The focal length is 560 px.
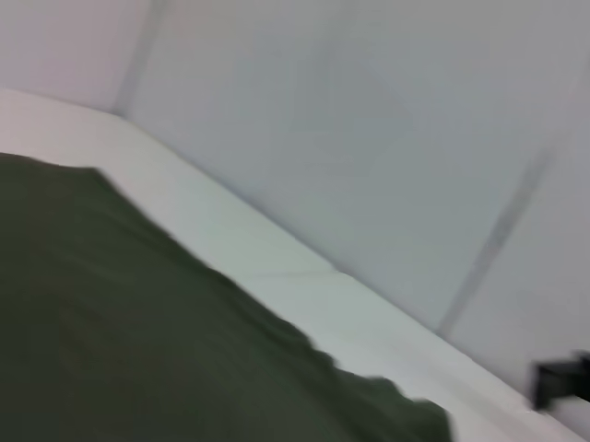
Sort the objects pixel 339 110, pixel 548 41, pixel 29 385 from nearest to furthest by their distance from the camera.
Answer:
1. pixel 29 385
2. pixel 548 41
3. pixel 339 110

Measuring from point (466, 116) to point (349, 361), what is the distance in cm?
42.6

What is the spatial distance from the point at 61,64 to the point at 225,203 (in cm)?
38.9

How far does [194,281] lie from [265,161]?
1.462ft

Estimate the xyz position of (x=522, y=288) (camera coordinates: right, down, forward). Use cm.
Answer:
(32.9, 9.1, 79.9)

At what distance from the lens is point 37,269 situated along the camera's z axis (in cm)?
46.3

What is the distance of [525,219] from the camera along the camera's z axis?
2.607ft

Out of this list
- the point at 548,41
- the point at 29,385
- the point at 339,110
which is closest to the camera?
the point at 29,385

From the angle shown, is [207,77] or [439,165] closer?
[439,165]

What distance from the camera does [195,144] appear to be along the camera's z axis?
3.503ft

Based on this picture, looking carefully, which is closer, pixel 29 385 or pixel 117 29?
pixel 29 385

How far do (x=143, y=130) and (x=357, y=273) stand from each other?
526 mm

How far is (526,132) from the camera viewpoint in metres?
0.79

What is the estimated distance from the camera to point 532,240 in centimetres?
79.1

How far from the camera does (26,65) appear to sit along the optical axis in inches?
37.57

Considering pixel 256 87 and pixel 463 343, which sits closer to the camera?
pixel 463 343

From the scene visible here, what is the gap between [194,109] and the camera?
1.06m

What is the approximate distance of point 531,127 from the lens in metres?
0.79

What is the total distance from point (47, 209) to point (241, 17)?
571 millimetres

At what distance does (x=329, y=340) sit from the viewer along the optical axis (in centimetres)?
62.6

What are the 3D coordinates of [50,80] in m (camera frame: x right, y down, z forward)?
(-0.420, -0.254, 0.999)

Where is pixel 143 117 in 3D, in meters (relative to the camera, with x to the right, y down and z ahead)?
(-0.290, -0.214, 1.125)

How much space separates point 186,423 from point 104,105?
0.87 m
